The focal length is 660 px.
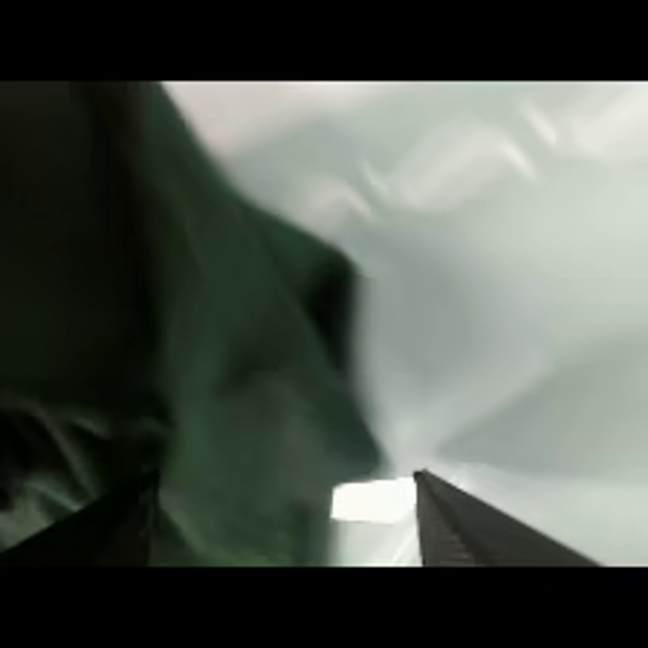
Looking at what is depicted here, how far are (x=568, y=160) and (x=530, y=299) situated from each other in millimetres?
29

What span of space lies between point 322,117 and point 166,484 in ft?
0.493

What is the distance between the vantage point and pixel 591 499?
152 mm

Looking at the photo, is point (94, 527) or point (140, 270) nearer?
point (94, 527)

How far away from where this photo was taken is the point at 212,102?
6.26 inches

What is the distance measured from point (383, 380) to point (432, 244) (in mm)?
42

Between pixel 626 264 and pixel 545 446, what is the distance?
48mm

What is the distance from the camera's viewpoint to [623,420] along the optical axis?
0.139 metres

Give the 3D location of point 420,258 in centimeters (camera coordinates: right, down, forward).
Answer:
(3.1, -2.2, 14.7)

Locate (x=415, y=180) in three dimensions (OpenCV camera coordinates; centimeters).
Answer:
(2.8, -3.8, 13.9)

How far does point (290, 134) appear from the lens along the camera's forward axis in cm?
15.1

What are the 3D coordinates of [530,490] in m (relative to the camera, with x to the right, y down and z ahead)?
(0.060, 0.032, 0.161)

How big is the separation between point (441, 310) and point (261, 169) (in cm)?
5.5

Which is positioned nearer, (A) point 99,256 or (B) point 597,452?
(B) point 597,452

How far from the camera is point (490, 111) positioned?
0.125 metres

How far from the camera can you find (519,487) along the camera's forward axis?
6.39 inches

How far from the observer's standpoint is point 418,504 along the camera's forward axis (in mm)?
188

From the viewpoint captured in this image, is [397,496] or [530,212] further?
[397,496]

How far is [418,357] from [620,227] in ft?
0.178

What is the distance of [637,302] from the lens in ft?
0.412

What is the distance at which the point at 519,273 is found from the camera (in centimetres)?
13.6
